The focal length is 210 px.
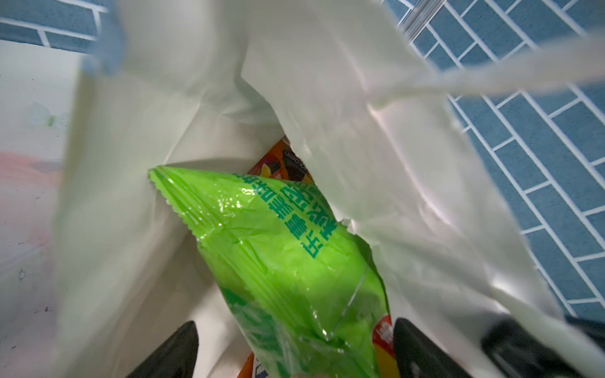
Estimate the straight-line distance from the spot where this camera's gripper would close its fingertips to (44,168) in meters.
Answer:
0.302

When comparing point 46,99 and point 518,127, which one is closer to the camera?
point 46,99

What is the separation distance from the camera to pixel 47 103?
0.247 m

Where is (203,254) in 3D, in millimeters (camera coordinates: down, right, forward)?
(19, -39, 91)

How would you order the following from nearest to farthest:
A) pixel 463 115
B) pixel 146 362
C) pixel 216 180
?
pixel 146 362 < pixel 216 180 < pixel 463 115

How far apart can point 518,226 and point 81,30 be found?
2.537 feet

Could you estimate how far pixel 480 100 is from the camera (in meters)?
0.425

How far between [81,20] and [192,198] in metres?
0.376

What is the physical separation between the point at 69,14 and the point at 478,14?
66.1 centimetres

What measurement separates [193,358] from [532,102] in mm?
583

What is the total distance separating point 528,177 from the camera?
0.388 m

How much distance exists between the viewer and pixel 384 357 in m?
0.092

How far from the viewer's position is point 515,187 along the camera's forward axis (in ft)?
1.323

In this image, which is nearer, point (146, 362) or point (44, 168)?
point (146, 362)

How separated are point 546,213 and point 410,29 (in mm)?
444

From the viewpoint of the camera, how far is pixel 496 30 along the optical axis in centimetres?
39.3

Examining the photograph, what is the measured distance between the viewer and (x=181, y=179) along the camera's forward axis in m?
0.087

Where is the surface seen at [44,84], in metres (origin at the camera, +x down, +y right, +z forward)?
(-0.137, -0.297, 0.253)

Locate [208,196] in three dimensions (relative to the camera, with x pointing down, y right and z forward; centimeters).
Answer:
(-0.4, -3.7, 9.1)

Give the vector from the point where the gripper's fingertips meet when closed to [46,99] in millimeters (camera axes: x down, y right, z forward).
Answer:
(-170, -289, 154)

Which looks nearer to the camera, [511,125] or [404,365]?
[404,365]

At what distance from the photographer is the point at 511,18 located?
375mm

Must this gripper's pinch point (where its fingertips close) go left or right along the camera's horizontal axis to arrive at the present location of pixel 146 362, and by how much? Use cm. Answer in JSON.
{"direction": "left", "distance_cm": 4.8}

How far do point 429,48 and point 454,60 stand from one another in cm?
6.5

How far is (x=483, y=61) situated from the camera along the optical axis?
0.410m

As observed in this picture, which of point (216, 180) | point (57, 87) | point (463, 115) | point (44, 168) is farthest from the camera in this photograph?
point (463, 115)
